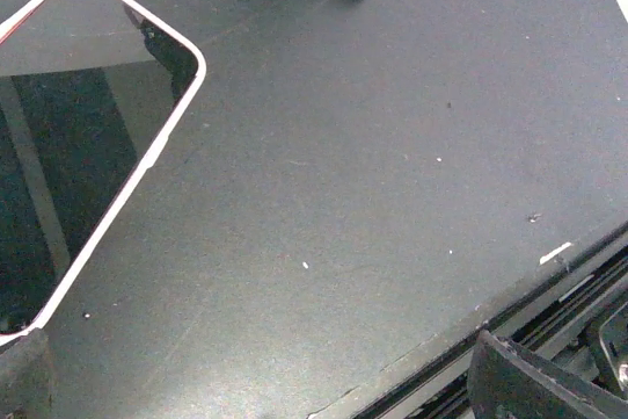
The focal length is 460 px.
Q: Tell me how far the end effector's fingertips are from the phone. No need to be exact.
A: The phone lies roughly 12 cm from the fingertips.
